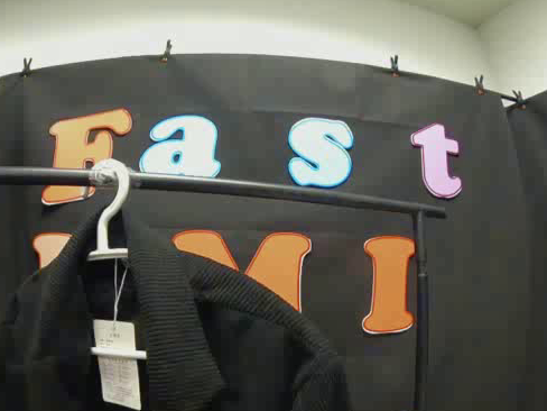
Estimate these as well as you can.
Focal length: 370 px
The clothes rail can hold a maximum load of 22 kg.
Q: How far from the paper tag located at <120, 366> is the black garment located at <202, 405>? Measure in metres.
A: My estimate is 0.121 m.
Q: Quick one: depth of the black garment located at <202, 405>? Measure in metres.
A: Roughly 0.212 m from the viewpoint.
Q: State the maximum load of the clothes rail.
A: The clothes rail can hold a maximum load of 22 kg.
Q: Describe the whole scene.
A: A dark ribbed garment with a tag hangs from a white hanger on a black rail. Behind it, a black cloth backdrop is clipped up in front of pale walls. Large colourful cut-out letters are fixed to the cloth in two rows.
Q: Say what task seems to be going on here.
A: A garment seems to be getting hung on, or taken off, a clothes rail.
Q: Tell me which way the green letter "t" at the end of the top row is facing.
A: The letter "t" at the end of the top row is purple-pink rather than green, and it faces the normal way round, upright and readable.
